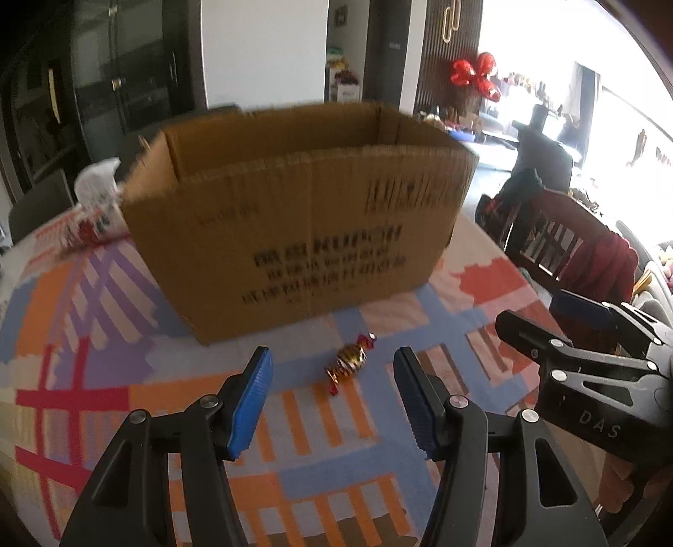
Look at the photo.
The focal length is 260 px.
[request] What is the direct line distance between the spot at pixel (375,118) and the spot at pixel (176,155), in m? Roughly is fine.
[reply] Approximately 0.21 metres.
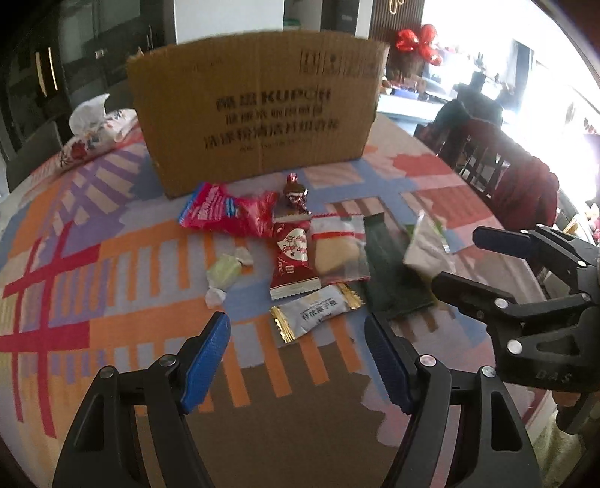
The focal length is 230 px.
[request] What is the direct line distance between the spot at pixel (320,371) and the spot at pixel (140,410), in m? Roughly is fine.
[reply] Approximately 0.13 metres.
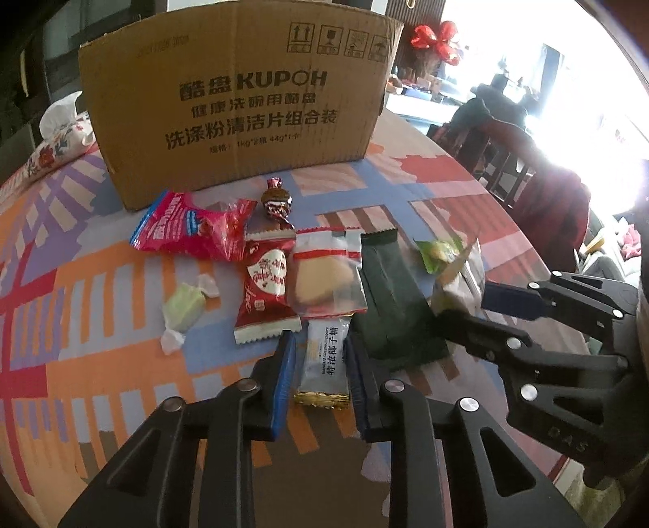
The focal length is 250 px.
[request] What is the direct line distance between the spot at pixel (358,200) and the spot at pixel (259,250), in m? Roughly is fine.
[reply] Approximately 0.10 metres.
